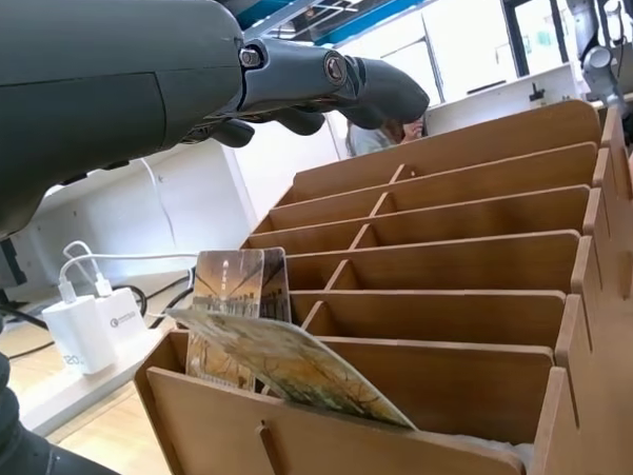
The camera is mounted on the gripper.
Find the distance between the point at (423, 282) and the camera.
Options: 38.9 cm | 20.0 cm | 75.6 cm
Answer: 20.0 cm
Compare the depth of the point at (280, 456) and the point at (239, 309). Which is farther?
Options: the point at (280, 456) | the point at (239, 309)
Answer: the point at (239, 309)
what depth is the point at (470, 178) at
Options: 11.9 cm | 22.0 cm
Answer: 22.0 cm
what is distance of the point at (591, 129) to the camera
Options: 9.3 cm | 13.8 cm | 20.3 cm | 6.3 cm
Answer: 20.3 cm
